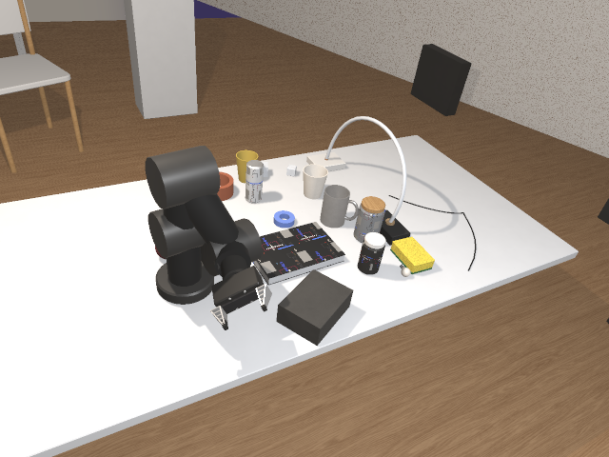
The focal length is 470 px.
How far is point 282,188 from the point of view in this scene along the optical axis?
1596mm

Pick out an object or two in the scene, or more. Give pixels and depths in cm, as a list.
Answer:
- mug (336, 207): 140.1 cm
- cup (314, 184): 151.5 cm
- box (314, 307): 110.0 cm

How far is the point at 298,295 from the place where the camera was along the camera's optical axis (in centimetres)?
112.3

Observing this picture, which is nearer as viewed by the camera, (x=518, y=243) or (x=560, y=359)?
(x=518, y=243)

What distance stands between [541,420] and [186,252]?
4.736 ft

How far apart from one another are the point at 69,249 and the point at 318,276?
66.5cm

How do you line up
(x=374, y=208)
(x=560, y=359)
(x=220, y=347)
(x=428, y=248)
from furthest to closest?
(x=560, y=359)
(x=428, y=248)
(x=374, y=208)
(x=220, y=347)

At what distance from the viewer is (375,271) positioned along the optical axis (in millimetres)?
1291

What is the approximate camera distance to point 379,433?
1.595m

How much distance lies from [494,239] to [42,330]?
128.3cm

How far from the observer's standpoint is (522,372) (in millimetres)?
1863

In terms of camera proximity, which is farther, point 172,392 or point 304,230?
point 304,230

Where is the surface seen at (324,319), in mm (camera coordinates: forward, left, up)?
(1074, -47, -208)

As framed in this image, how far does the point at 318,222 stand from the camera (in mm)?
1465

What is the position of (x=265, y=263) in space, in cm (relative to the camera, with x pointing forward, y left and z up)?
(125.5, 10.3, -9.3)

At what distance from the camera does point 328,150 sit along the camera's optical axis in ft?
5.566

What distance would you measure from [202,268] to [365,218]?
480mm

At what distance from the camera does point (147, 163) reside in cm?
94.9
